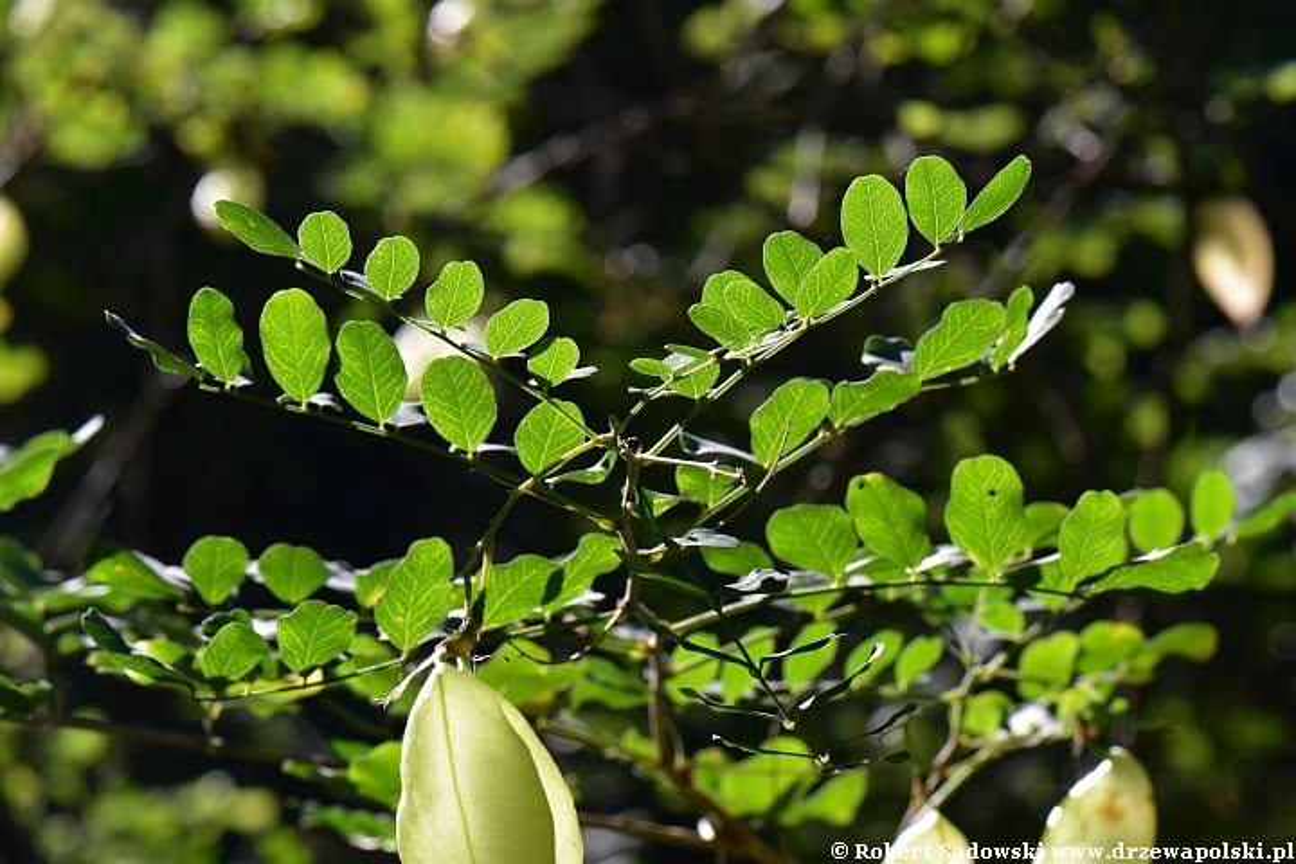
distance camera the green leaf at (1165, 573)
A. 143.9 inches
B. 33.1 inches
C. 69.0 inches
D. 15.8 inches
D

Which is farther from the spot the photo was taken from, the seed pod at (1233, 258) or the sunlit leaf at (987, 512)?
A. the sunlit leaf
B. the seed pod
B

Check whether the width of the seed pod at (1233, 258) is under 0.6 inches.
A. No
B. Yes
A

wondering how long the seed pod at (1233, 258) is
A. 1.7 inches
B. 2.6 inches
A

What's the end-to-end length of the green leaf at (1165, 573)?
0.9 inches

